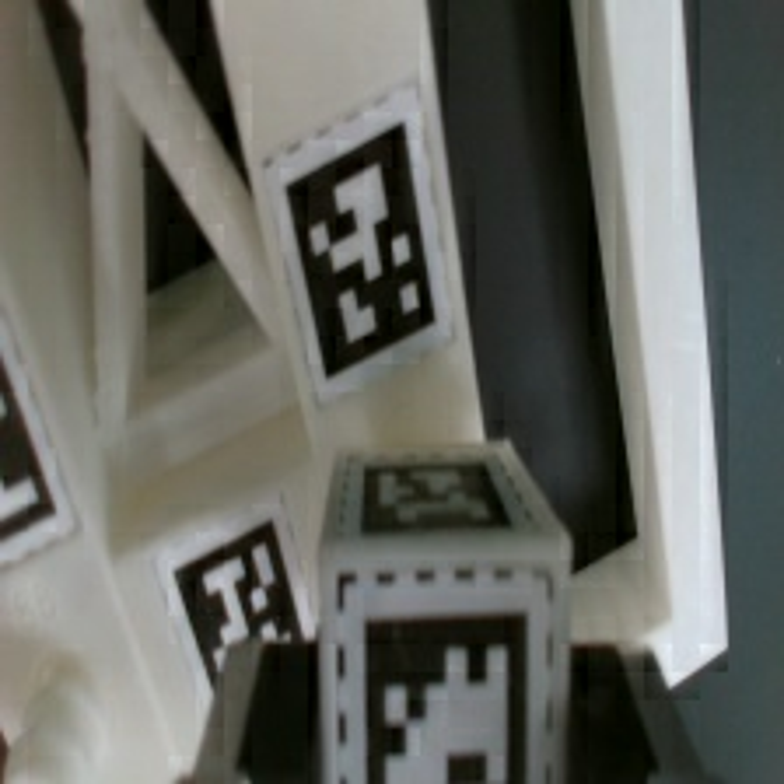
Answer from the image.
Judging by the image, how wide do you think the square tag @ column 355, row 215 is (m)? 0.024
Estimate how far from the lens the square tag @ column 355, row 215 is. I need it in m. 0.088
